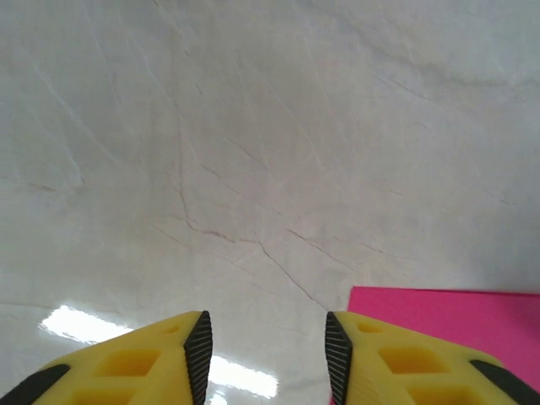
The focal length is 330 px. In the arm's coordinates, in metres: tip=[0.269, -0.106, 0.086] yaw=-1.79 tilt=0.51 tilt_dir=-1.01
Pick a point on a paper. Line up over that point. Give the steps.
Paper: at (456, 308)
Going straight down, the gripper lands at: (212, 264)
Gap right in the picture ≈ 0.159 m
Gap up in the picture ≈ -0.048 m
Picture right, in the arm's axes = (cos(yaw), sin(yaw)) = (cos(-1.79), sin(-1.79)) = (-0.217, -0.976)
Picture up, in the arm's axes = (-sin(yaw), cos(yaw)) = (0.976, -0.217)
Move = gap right × picture right + gap up × picture up = 0.159 × (-0.217, -0.976) + (-0.048) × (0.976, -0.217) = (-0.081, -0.145) m
Goal = tip + move = (0.269, -0.106) + (-0.081, -0.145) = (0.188, -0.251) m
Length of the move = √((-0.081)² + (-0.145)²) = 0.166 m
Lined up before the move (within 0.02 m)? 0.166 ≥ 0.02, so no
